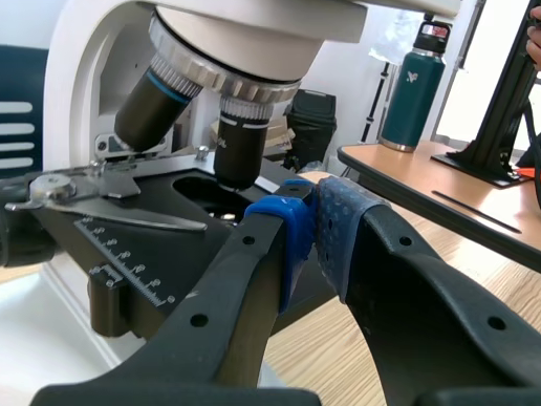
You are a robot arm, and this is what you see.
Query: How far is the point at [249, 83] from where the picture was taken? Answer in centimeters.
Result: 15.6 cm
Query: what is distance of the point at [496, 21] to the camera
Answer in centimeters.
Result: 326.1 cm
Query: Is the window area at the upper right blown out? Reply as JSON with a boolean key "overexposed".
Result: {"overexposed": true}
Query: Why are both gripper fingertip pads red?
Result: They aren't red; both fingertip pads are blue.
Query: Is the separation between the point at [224, 347] and the camera under 4 cm?
Result: no
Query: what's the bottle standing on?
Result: the wood-topped table
Query: Which is farther out, the point at [223, 102] or the teal bottle at [407, 94]?
Result: the teal bottle at [407, 94]
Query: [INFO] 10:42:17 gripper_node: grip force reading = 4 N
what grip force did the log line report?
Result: 4 N
